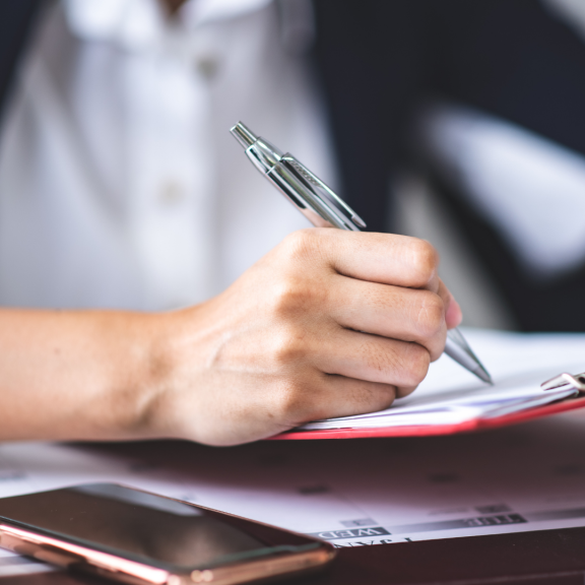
[request] Estimate the physical length of the pen clip at pixel <324, 192> from the picture.
1) 3.6 inches
2) 1.7 inches
[reply] 2)
[request] Tell me which of the silver ballpoint pen at pixel <328, 215> and the phone screen at pixel <136, 525> is more distant from the lens.
1) the phone screen
2) the silver ballpoint pen
[reply] 2)
[request] What's the 3D distance the silver ballpoint pen at pixel <328, 215> to the phone screen at pixel <136, 525>?
1) 5.5 inches
2) 9.1 inches
[reply] 1)
[request] At what distance from the camera does the pen clip at pixel <324, 192> appear?
1) 8.9 inches
2) 14.0 inches
3) 22.0 inches
[reply] 2)
